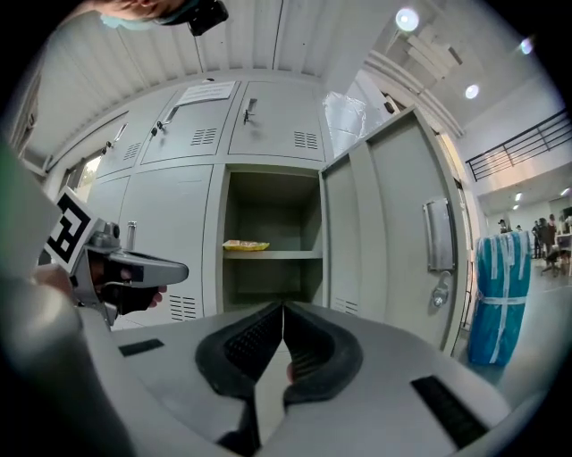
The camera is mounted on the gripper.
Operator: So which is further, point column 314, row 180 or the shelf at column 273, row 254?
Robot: point column 314, row 180
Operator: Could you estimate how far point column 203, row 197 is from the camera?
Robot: roughly 27.4 centimetres
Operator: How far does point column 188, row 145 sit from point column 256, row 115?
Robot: roughly 21.8 centimetres
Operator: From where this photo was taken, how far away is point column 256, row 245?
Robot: roughly 32.2 centimetres
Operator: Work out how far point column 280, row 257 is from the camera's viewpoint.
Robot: roughly 33.5 centimetres
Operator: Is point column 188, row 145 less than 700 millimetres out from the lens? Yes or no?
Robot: yes
